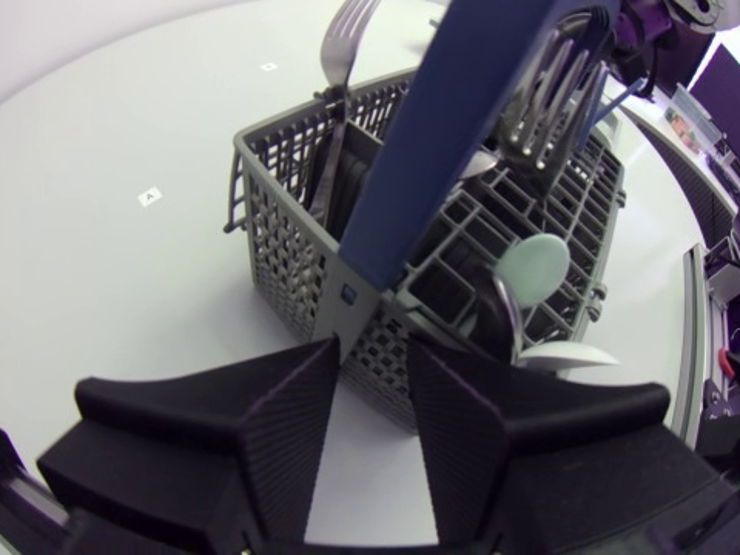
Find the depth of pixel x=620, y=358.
about 26.3 centimetres
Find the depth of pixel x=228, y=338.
about 19.8 centimetres
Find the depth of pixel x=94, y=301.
about 18.0 centimetres
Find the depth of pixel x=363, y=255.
about 10.2 centimetres
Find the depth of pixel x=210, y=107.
about 29.5 centimetres
